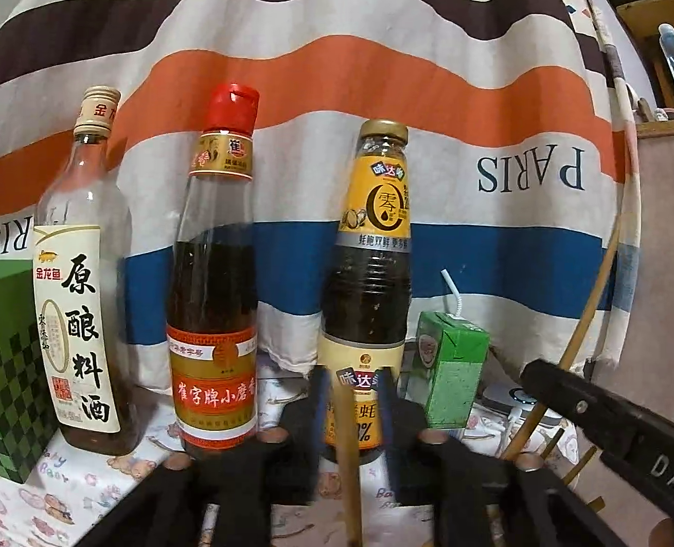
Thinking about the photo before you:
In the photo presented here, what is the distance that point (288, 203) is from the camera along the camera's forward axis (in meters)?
0.214

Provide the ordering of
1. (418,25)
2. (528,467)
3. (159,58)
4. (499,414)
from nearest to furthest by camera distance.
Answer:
(528,467)
(159,58)
(418,25)
(499,414)

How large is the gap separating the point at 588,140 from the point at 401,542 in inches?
14.01

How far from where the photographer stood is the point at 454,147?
9.77 inches

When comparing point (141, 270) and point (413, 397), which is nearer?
point (141, 270)

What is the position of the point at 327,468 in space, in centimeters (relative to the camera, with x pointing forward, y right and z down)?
(19.8, -0.8, 14.1)

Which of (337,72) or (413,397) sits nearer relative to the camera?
(337,72)

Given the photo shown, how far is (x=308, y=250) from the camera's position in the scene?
0.702 feet

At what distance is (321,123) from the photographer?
0.198 meters

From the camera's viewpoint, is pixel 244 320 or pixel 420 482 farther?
pixel 244 320

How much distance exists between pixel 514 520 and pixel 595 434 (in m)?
0.063

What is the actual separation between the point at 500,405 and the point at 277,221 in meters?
0.284

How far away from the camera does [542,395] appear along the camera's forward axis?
11.2 cm

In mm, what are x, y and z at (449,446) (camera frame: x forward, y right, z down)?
(70, 29, 45)

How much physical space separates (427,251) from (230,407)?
0.639 ft

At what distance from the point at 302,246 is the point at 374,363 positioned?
91mm

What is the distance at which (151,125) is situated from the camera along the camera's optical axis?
174 mm

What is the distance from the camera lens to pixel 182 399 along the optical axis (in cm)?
17.7

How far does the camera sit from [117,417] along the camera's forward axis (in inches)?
6.34

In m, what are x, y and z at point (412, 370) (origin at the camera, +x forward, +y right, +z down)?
(0.273, 0.069, 0.088)

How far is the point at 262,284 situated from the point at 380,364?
0.104 m

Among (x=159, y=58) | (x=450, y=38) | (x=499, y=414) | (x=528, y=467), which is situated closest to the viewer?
(x=528, y=467)

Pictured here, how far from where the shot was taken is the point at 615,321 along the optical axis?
0.224 m
